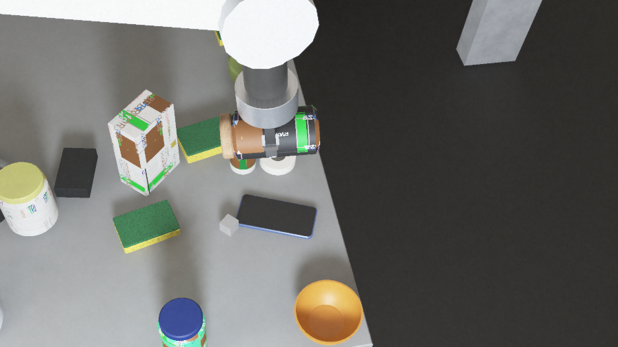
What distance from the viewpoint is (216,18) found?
0.68 metres

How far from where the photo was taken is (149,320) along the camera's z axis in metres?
1.13

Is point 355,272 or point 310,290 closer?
point 310,290

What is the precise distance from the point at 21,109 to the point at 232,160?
0.45 m

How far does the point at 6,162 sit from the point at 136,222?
285 mm

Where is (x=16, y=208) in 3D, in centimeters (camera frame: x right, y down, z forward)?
(-48.1, 5.8, 112.6)

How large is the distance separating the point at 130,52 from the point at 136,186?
0.38 metres

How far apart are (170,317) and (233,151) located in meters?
0.28

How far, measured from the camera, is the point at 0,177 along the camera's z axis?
1.14m

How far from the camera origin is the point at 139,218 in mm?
1213

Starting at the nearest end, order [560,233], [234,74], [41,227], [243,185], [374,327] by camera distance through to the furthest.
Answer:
[41,227] → [243,185] → [234,74] → [374,327] → [560,233]

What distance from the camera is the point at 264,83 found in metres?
0.79

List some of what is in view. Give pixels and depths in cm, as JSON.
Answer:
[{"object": "sponge", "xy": [200, 140], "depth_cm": 132.6}, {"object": "jar", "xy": [290, 135], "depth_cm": 88.0}, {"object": "phone", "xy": [276, 216], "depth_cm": 125.9}]

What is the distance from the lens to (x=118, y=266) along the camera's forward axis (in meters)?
1.18

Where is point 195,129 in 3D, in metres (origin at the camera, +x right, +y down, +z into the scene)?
(-0.222, -0.086, 1.340)

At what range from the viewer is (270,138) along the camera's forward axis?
0.83m

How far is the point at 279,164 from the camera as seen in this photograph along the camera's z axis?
131.8cm
